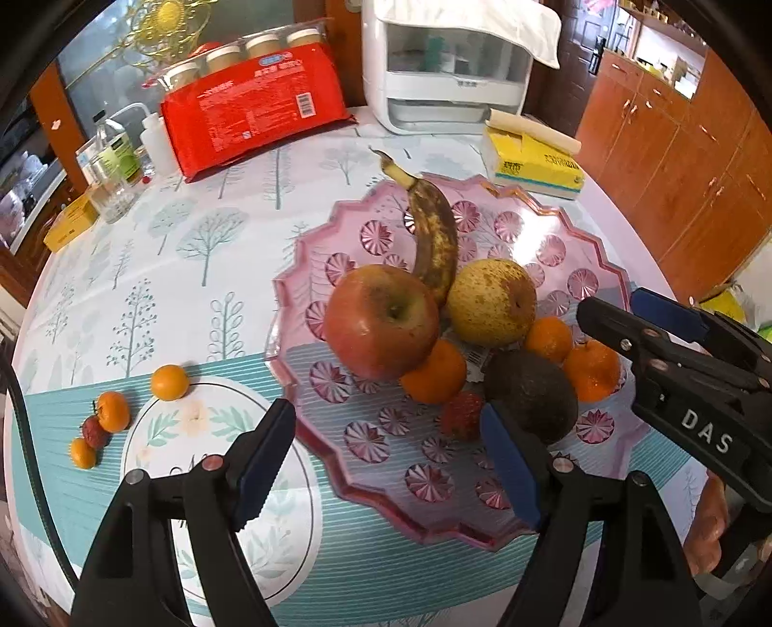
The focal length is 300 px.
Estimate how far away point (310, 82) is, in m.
0.328
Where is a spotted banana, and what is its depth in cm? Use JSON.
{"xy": [437, 241], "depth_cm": 21.7}
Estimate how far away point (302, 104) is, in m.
0.346
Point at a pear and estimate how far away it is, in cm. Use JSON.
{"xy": [492, 302], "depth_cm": 18.3}
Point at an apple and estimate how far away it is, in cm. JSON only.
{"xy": [381, 321], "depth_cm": 14.8}
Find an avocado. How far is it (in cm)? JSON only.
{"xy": [531, 396], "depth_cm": 15.3}
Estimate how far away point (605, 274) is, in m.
0.198
